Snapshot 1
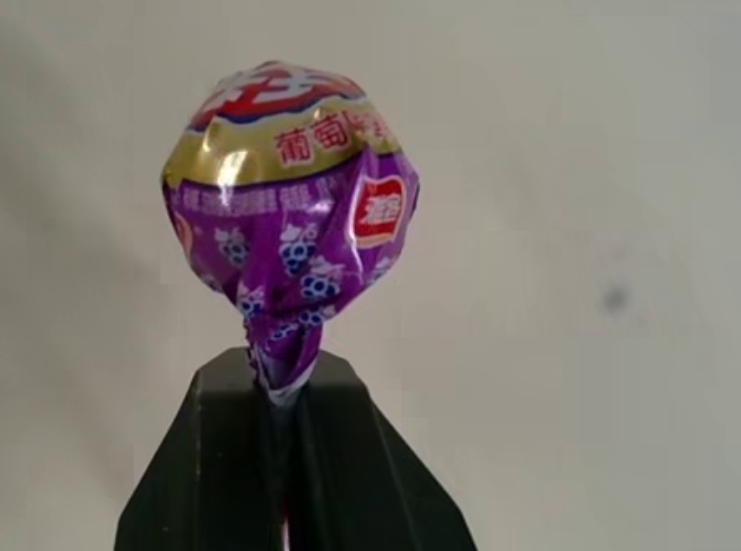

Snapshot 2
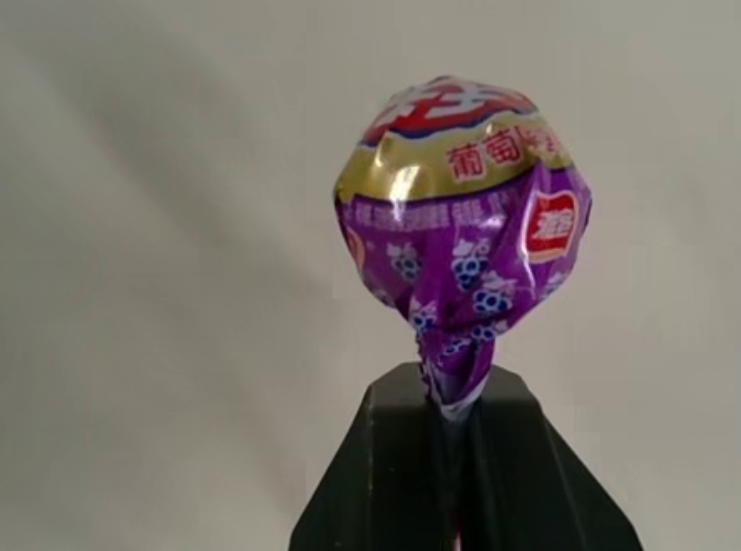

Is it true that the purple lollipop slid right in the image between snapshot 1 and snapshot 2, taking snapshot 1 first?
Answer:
yes
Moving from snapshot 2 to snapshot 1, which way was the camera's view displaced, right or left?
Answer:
right
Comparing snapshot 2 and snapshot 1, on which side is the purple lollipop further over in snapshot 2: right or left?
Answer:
right
